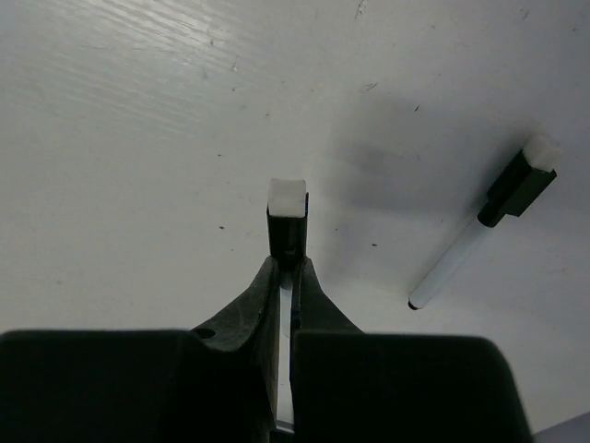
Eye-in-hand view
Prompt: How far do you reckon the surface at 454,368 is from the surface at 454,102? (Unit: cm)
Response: approx. 12.3 centimeters

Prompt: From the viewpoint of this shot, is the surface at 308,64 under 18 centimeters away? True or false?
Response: true

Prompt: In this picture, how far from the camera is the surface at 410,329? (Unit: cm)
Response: approx. 23.2 centimeters

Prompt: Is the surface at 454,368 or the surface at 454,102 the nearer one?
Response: the surface at 454,368

